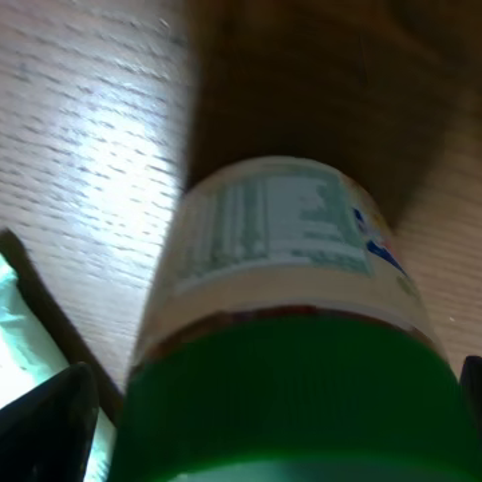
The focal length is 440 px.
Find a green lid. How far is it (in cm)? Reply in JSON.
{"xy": [297, 396], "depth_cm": 5.8}
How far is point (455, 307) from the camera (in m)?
0.156
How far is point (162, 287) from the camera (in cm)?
9.2
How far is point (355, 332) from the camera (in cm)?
6.8
